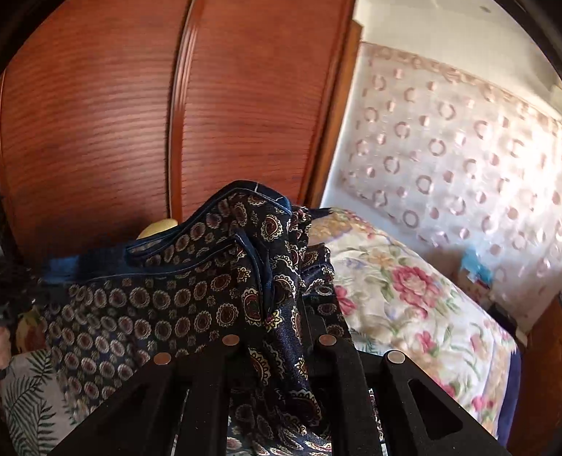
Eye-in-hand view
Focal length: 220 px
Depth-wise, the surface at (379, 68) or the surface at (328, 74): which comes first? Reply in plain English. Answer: the surface at (328, 74)
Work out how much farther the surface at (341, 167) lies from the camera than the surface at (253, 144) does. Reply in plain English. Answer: 128.1 centimetres, approximately.
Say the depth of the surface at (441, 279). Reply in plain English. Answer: Close to 98.5 centimetres.
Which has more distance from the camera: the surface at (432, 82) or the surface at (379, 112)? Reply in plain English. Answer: Probably the surface at (379, 112).
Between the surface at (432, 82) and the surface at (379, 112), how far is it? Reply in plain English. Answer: Just about 56.2 centimetres.
